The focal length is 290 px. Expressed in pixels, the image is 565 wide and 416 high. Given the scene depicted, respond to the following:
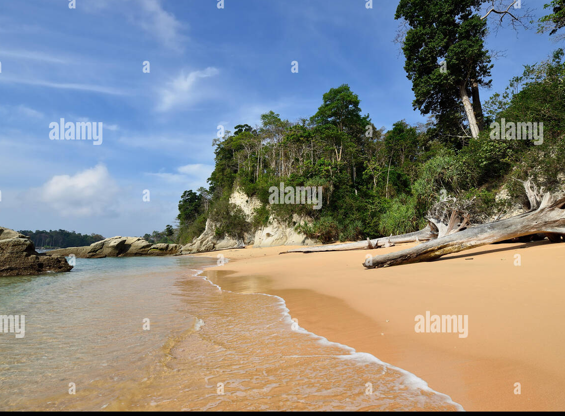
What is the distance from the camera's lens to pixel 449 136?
70.0 feet

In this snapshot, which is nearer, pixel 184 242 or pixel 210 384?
pixel 210 384

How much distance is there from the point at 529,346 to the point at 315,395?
82.2 inches

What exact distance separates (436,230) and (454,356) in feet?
31.2

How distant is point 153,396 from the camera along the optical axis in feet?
7.61

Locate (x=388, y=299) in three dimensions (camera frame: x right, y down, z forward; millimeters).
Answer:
(1821, 1563, 4758)

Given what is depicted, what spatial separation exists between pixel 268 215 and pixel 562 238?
2448cm

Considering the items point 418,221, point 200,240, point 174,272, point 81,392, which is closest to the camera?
point 81,392

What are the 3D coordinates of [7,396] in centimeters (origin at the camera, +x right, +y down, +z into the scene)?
(-241, 166, 256)

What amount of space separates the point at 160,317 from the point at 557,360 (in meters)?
5.32

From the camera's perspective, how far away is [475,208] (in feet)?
40.0

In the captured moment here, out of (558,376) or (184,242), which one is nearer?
(558,376)

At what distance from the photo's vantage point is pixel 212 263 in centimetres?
1943

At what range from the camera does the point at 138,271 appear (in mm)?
15543

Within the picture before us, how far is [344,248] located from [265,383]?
1265cm

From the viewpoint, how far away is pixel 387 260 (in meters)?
7.83

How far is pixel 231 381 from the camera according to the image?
2488 mm

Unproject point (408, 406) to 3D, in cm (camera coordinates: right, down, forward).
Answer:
(88, 138, 189)

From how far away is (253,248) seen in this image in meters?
31.0

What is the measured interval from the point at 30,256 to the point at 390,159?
2992 centimetres

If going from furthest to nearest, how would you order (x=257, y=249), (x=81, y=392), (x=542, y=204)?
(x=257, y=249)
(x=542, y=204)
(x=81, y=392)

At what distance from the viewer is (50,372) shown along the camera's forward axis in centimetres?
305
